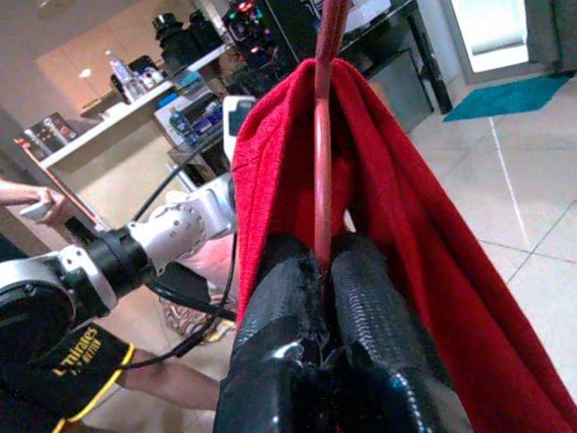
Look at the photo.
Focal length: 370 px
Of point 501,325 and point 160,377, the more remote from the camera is point 160,377.
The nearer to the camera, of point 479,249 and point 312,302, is point 312,302.
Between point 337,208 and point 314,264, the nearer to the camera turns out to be point 314,264.
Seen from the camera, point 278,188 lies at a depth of 9.9 cm.
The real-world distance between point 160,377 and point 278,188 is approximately 99.9 cm.
